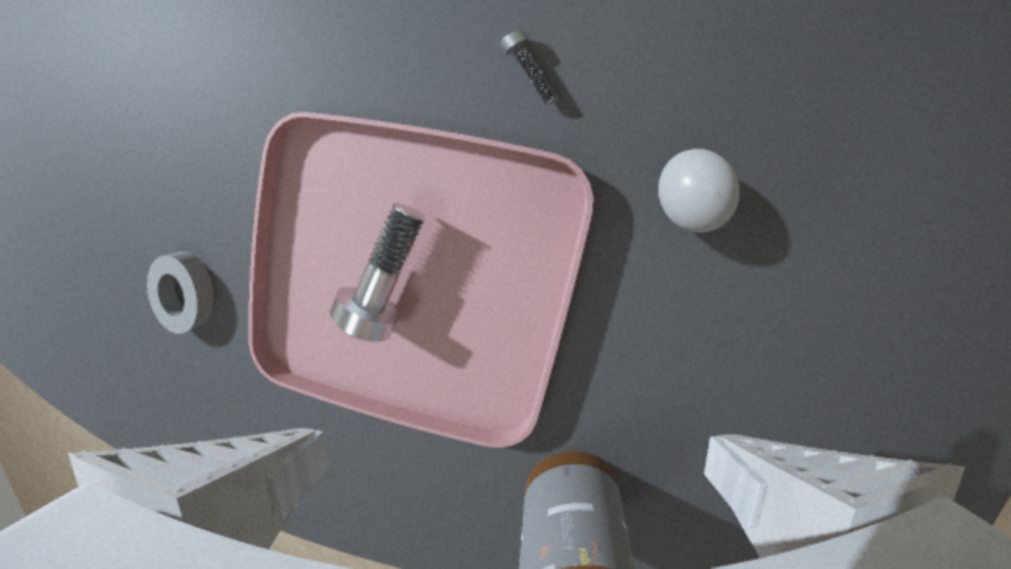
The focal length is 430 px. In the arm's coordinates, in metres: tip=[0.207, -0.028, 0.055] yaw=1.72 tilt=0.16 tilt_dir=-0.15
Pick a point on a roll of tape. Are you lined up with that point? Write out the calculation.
Roll of tape: at (191, 285)
Where the gripper would land: (531, 310)
Error right in the image ~ -0.229 m
Error up in the image ~ 0.013 m
Image right, in the arm's axes = (cos(yaw), sin(yaw)) = (cos(1.72), sin(1.72)) = (-0.149, 0.989)
Image up, in the arm's axes = (-sin(yaw), cos(yaw)) = (-0.989, -0.149)
Move = error right * image right + error up * image up = -0.229 * (-0.149, 0.989) + 0.013 * (-0.989, -0.149) = (0.021, -0.228) m
New position = tip + move = (0.207, -0.028) + (0.021, -0.228) = (0.228, -0.256) m
Length of the move = sqrt(0.021**2 + (-0.228)**2) = 0.229 m
Lined up (within 0.02 m)? 0.229 >= 0.02, so no
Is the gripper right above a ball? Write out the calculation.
Ball: at (699, 190)
Where the gripper would land: (531, 310)
Error right in the image ~ 0.078 m
Error up in the image ~ 0.070 m
Image right, in the arm's axes = (cos(yaw), sin(yaw)) = (cos(1.72), sin(1.72)) = (-0.149, 0.989)
Image up, in the arm's axes = (-sin(yaw), cos(yaw)) = (-0.989, -0.149)
Move = error right * image right + error up * image up = 0.078 * (-0.149, 0.989) + 0.070 * (-0.989, -0.149) = (-0.081, 0.067) m
New position = tip + move = (0.207, -0.028) + (-0.081, 0.067) = (0.126, 0.039) m
Length of the move = sqrt((-0.081)**2 + 0.067**2) = 0.105 m
Lined up (within 0.02 m)? 0.105 >= 0.02, so no
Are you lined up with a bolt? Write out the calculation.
Bolt: at (378, 280)
Where the gripper would land: (531, 310)
Error right in the image ~ -0.079 m
Error up in the image ~ 0.022 m
Image right, in the arm's axes = (cos(yaw), sin(yaw)) = (cos(1.72), sin(1.72)) = (-0.149, 0.989)
Image up, in the arm's axes = (-sin(yaw), cos(yaw)) = (-0.989, -0.149)
Move = error right * image right + error up * image up = -0.079 * (-0.149, 0.989) + 0.022 * (-0.989, -0.149) = (-0.010, -0.081) m
New position = tip + move = (0.207, -0.028) + (-0.010, -0.081) = (0.197, -0.109) m
Length of the move = sqrt((-0.010)**2 + (-0.081)**2) = 0.082 m
Lined up (within 0.02 m)? 0.082 >= 0.02, so no
